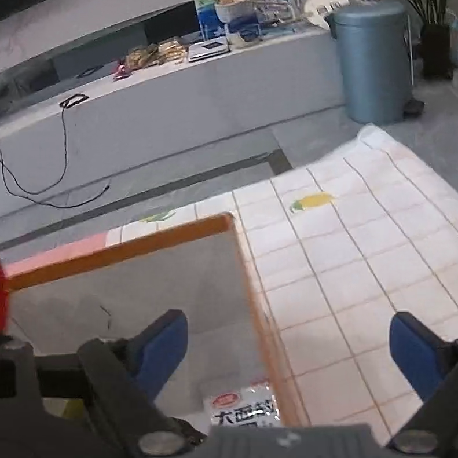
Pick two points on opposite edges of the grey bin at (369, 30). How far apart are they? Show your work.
True size ~ 23.3 cm
Edges: (340, 65), (409, 59)
Size in the image = sqrt((409 - 340)**2 + (65 - 59)**2) = 69 px
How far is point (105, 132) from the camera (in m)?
1.411
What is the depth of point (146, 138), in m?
1.472
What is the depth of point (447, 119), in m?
1.414
